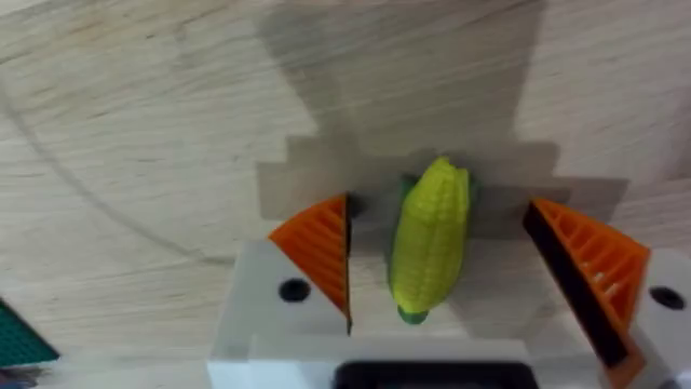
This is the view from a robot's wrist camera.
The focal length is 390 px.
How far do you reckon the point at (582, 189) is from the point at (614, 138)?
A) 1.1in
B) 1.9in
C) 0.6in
A
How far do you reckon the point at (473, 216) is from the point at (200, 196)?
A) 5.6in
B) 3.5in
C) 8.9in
A
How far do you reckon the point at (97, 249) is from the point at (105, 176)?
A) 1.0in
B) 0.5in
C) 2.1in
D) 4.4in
C
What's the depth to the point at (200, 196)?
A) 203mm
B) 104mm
A
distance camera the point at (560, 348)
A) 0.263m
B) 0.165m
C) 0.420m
A
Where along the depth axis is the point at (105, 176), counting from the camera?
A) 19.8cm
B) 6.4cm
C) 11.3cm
A
